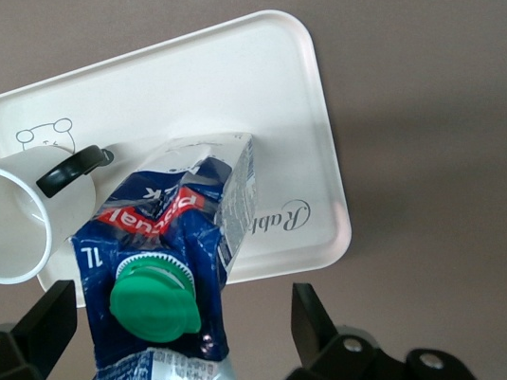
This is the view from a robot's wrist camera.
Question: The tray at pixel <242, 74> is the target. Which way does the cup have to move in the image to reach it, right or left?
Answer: Right

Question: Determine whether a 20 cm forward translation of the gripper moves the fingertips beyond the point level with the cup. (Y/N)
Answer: Y

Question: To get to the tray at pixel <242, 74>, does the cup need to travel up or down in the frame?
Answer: Up

